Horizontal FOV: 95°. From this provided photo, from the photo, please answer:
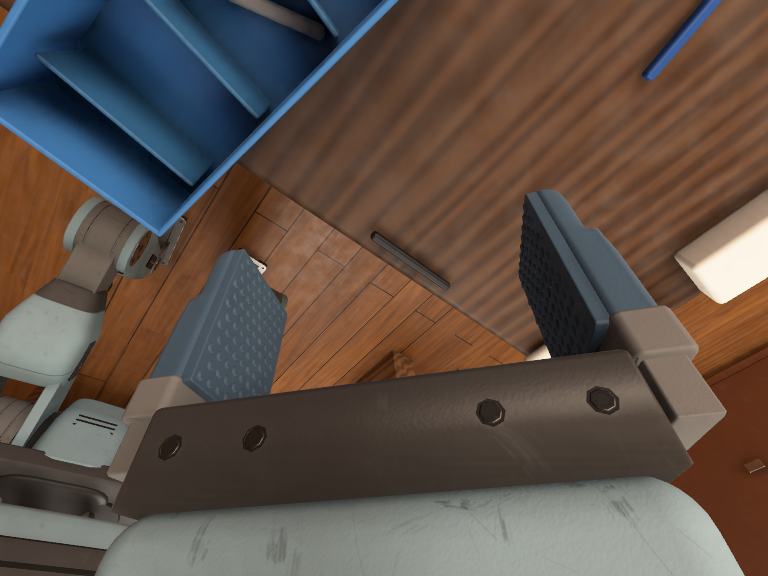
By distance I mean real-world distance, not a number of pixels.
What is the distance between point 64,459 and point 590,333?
917 mm

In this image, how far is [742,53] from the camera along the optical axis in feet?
1.196

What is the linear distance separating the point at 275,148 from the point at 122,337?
5.166 ft

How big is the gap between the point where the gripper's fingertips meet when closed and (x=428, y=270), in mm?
354

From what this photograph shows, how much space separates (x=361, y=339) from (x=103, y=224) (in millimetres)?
1112

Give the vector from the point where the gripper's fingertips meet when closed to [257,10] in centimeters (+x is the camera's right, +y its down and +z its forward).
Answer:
(-10.7, -22.3, 16.6)

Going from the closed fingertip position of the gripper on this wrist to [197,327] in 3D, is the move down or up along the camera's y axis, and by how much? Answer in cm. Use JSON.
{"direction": "down", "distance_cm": 2.0}

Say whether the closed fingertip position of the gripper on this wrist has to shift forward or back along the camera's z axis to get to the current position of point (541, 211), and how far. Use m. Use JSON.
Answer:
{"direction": "back", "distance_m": 0.028}

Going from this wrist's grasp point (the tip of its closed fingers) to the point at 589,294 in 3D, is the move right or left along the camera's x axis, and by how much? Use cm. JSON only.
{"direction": "right", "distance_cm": 4.5}

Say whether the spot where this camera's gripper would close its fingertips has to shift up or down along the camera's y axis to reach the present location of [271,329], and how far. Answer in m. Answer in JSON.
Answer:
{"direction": "down", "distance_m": 0.025}

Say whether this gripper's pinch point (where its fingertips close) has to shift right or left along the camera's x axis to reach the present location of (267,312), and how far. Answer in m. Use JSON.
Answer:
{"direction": "left", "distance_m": 0.045}

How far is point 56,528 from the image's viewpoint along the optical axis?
488mm

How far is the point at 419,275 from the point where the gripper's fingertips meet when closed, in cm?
36.9

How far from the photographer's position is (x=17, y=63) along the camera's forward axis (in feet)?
0.862

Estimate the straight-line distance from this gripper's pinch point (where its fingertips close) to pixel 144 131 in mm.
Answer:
305

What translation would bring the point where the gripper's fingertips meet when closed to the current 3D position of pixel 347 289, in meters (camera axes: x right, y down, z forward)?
(-0.154, 0.016, 1.351)

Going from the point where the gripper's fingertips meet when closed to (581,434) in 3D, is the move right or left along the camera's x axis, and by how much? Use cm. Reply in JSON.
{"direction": "right", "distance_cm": 2.9}

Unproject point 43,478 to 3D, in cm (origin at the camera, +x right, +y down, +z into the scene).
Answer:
(-61.3, 34.3, 63.7)

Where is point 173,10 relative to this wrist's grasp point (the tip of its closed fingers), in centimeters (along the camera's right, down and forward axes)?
(-16.4, -20.5, 14.2)

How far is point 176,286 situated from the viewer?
1399 mm
